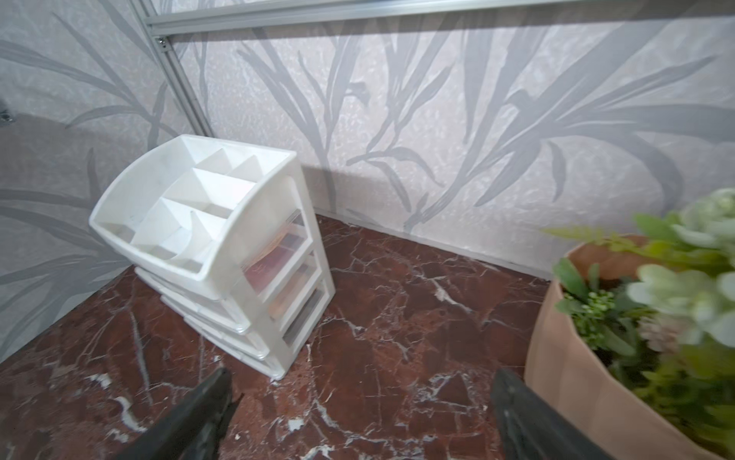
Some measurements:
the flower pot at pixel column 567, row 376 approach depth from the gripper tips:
9.1 centimeters.
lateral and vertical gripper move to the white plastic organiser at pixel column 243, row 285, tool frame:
Left by 12.9 centimeters, down by 8.9 centimeters.
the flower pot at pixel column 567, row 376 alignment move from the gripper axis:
Right by 18.5 centimeters, down by 12.2 centimeters.
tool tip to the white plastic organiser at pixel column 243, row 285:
22.9 centimeters.
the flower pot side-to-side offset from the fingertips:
Right by 18.5 centimeters.
